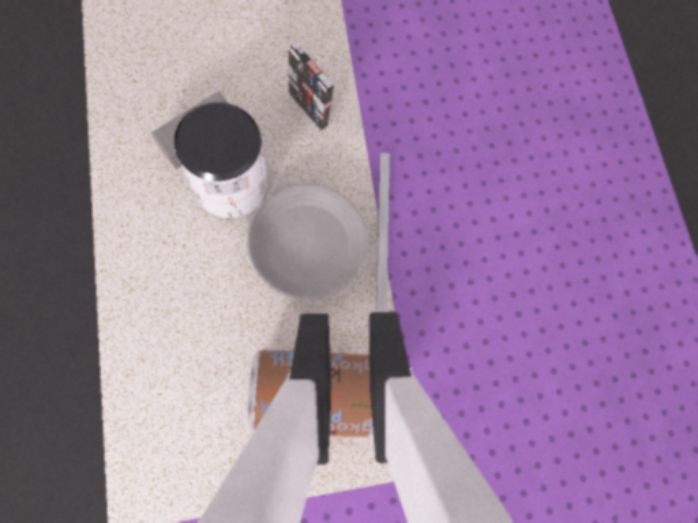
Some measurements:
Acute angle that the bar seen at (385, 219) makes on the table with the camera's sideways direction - 88 deg
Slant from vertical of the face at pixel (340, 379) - 70 deg
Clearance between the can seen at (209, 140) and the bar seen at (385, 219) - 12.0cm
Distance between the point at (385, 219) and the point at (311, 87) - 15.4cm
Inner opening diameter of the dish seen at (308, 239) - 11.7cm
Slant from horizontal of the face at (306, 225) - 0 deg
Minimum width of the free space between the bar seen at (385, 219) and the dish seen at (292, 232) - 1.9cm
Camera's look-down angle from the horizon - 75 deg
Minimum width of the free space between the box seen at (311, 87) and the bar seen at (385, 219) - 6.6cm
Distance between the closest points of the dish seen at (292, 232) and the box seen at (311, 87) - 7.1cm
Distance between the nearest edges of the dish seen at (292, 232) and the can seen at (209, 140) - 0.5cm
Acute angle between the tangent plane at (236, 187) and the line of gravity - 0 deg
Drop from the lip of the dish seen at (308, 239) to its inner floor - 1.9cm
